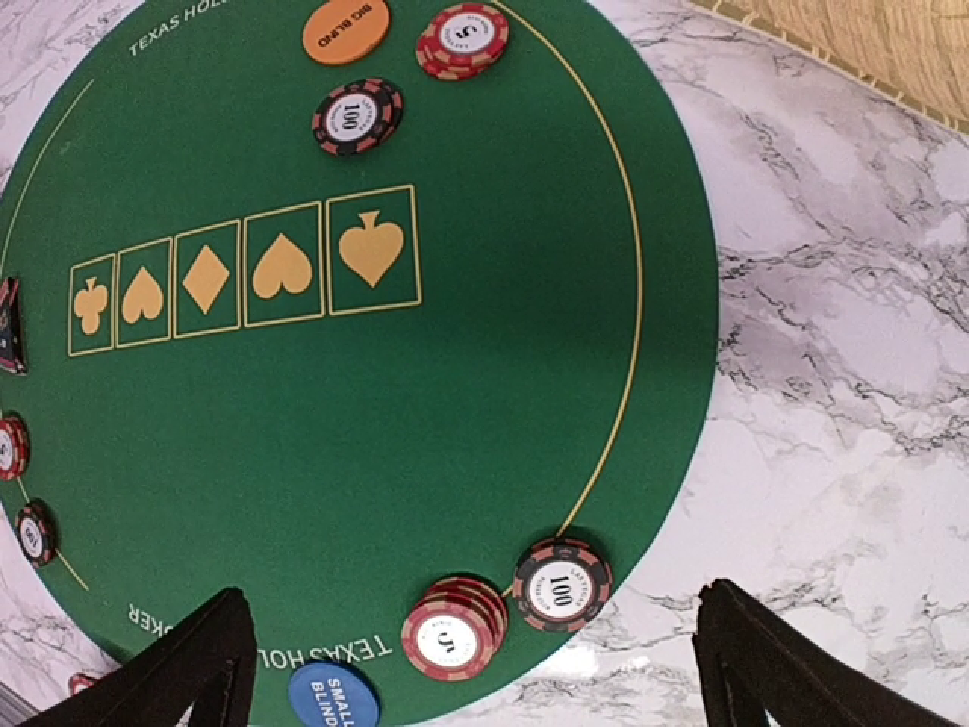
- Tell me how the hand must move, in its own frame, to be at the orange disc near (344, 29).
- left by 6.8 centimetres / up by 14.3 centimetres / forward by 22.6 centimetres
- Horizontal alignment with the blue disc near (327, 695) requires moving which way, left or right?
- left
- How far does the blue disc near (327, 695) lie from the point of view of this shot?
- 21.4 centimetres
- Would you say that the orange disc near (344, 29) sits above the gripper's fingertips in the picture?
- yes
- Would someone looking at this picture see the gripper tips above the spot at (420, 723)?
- yes
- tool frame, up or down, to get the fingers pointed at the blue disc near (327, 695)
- down
